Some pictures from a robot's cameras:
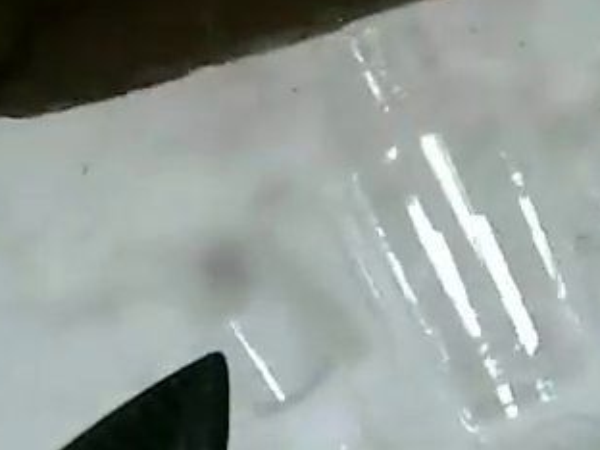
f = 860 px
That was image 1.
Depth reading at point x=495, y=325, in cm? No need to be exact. 20cm.
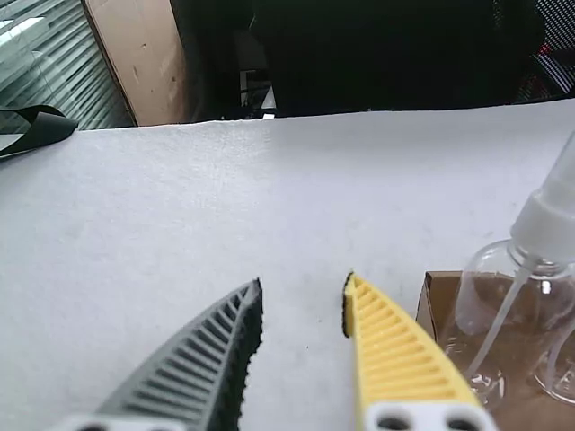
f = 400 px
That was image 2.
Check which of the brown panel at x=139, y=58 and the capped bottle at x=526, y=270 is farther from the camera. The brown panel.
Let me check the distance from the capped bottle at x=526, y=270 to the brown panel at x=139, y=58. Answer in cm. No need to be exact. 103cm.
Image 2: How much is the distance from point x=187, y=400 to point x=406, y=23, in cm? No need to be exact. 49cm.
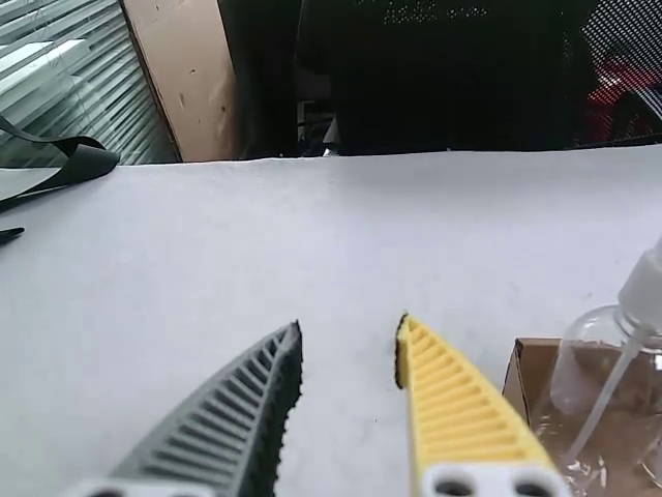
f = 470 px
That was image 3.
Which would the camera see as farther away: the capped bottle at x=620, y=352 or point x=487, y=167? Point x=487, y=167.
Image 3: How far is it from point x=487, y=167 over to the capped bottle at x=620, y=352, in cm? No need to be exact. 29cm.
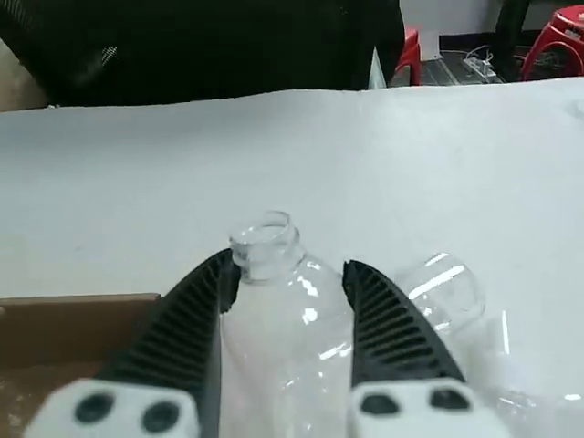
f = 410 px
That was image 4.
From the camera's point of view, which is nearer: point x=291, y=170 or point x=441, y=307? Point x=441, y=307.
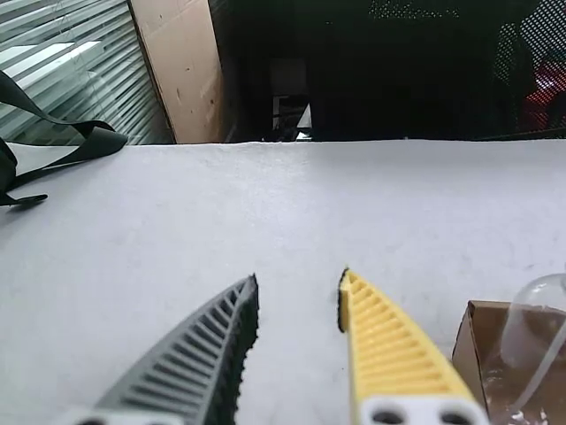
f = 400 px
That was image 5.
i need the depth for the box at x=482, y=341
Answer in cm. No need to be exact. 20cm.
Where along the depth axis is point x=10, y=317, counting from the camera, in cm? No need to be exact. 30cm.
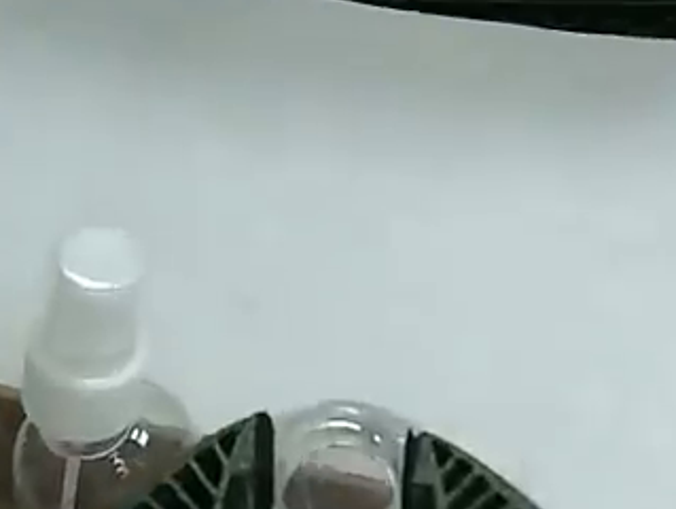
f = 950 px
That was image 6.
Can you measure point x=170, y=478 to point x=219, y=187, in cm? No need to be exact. 26cm.
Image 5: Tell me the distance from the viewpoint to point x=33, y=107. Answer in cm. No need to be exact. 48cm.
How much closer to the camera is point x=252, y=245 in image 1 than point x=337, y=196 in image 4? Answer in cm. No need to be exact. 12cm.
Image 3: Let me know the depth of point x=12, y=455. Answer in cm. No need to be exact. 25cm.
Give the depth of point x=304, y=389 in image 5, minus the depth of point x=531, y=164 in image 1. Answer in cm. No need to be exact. 4cm.
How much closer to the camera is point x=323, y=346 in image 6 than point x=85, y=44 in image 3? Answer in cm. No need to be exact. 42cm.
